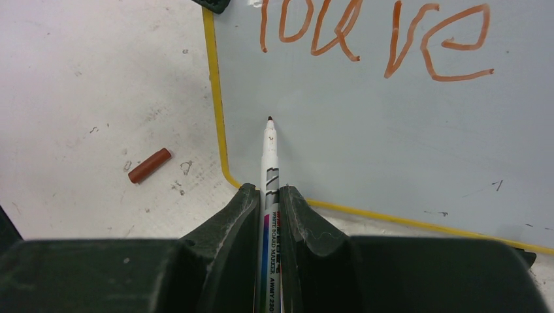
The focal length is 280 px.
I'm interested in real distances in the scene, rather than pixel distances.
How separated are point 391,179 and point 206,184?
160mm

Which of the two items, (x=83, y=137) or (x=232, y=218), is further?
(x=83, y=137)

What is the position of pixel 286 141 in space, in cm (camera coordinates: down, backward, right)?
(-1.0, -19.8, 0.8)

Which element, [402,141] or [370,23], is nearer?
[370,23]

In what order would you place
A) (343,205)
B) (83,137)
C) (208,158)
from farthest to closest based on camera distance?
1. (83,137)
2. (208,158)
3. (343,205)

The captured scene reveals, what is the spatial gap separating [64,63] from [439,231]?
0.431 m

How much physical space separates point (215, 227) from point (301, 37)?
11.0 cm

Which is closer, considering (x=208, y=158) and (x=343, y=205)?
(x=343, y=205)

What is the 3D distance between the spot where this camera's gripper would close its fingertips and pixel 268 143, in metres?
0.029

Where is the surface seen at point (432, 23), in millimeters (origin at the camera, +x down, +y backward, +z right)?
(-61, -129, 73)

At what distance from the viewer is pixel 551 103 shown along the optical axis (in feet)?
0.448

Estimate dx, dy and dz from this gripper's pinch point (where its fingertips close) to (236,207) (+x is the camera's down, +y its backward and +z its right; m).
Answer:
(0.001, 0.045, -0.011)

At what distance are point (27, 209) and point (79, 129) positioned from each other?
0.296ft

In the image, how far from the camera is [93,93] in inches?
12.38

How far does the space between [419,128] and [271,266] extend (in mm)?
117

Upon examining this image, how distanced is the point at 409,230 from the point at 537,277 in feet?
0.313

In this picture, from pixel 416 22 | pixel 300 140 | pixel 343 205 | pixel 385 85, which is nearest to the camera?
pixel 416 22

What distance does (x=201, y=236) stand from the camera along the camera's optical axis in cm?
7.9

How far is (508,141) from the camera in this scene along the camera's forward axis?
6.09 inches

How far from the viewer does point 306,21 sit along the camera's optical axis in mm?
144

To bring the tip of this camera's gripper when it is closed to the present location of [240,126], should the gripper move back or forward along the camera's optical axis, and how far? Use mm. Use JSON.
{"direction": "forward", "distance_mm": 49}

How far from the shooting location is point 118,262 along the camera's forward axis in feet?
0.100

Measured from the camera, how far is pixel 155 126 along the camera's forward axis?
0.957 feet

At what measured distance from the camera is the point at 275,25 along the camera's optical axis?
0.488 ft

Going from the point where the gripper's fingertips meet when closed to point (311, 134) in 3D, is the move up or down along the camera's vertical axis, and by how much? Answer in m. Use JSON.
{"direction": "up", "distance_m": 0.033}

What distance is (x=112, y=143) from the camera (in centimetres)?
28.8

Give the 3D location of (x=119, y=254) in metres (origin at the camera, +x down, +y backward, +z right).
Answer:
(0.011, -0.031, -0.017)
